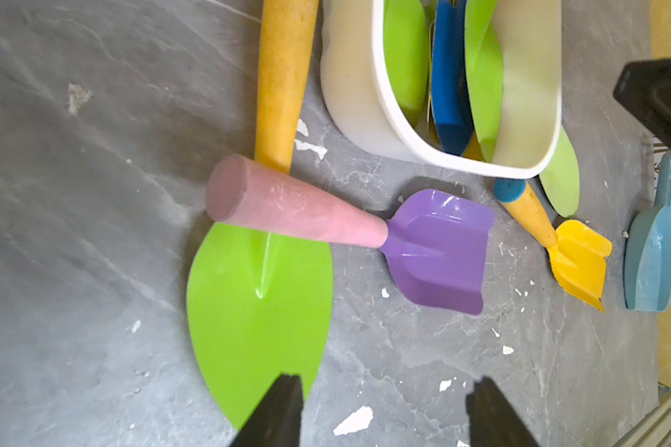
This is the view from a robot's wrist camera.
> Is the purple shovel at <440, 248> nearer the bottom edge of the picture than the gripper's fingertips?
nope
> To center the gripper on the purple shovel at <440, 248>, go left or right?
right
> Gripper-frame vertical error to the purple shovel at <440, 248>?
3.1 inches down
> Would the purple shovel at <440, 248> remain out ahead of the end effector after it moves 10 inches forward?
nope
